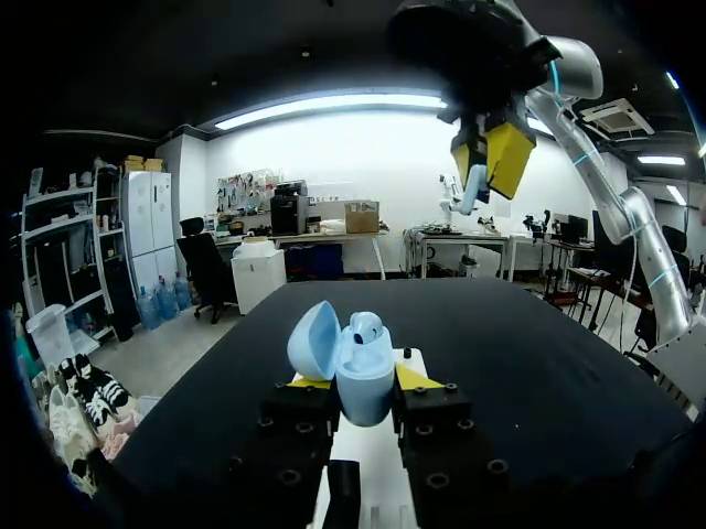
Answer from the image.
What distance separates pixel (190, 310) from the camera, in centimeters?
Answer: 228.0 cm
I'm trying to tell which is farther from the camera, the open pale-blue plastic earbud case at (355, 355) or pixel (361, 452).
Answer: pixel (361, 452)
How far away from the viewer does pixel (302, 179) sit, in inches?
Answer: 113.5 in
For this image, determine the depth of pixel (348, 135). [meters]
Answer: 2.739 m
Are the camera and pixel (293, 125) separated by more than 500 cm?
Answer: no
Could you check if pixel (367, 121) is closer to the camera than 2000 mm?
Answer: no
